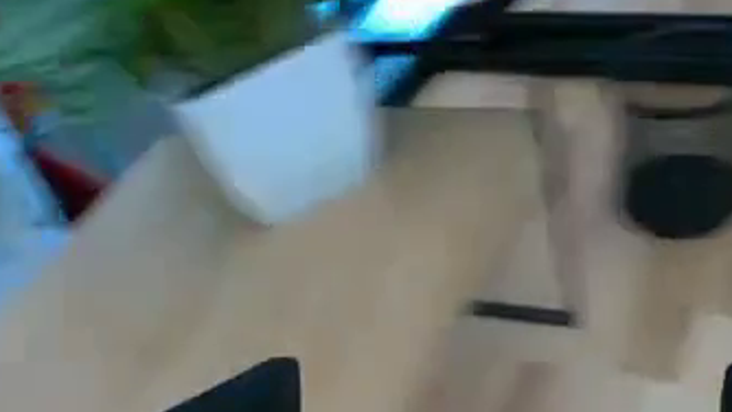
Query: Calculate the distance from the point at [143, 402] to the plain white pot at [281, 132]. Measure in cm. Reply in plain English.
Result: Somewhere around 11.7 cm.
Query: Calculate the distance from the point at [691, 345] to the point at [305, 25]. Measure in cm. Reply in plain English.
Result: Somewhere around 26.9 cm.
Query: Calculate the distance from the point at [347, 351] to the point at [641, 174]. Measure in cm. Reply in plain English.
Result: Somewhere around 28.0 cm.
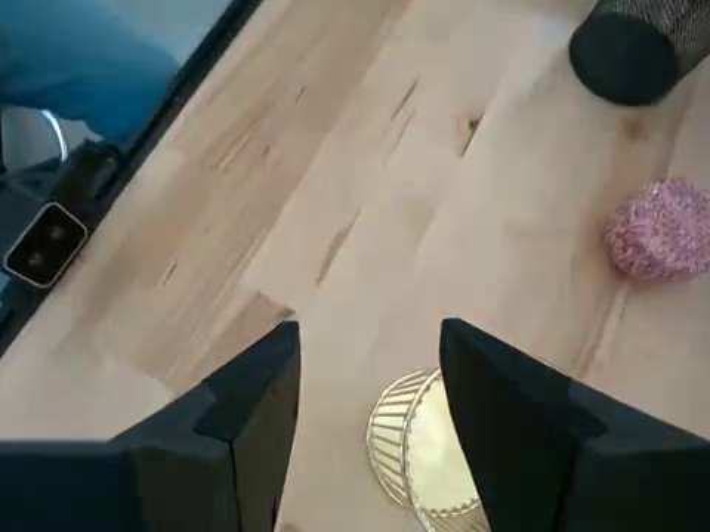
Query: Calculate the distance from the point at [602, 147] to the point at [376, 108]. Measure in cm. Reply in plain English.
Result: Somewhere around 16.3 cm.
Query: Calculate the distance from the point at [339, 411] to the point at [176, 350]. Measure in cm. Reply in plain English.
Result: Somewhere around 10.1 cm.
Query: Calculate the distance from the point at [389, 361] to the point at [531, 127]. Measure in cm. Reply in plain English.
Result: Somewhere around 19.6 cm.
